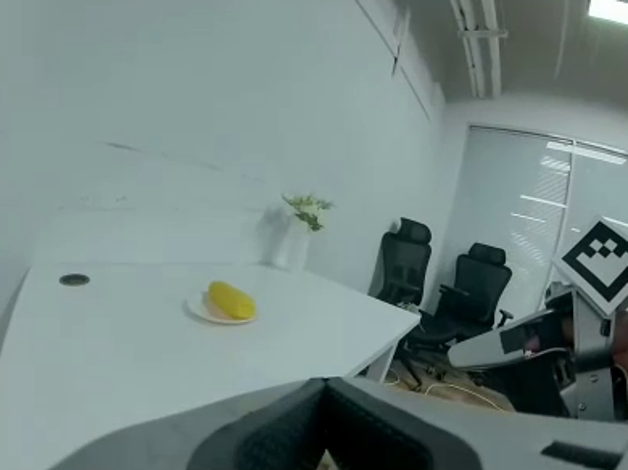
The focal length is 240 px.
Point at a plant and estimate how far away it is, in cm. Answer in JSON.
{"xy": [308, 210], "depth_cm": 91.1}
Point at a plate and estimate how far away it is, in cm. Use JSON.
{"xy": [200, 306], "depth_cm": 48.0}
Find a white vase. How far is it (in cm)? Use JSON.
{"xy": [290, 258], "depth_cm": 97.1}
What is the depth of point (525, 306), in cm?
208.4
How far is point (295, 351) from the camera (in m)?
0.410
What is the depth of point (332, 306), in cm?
69.2
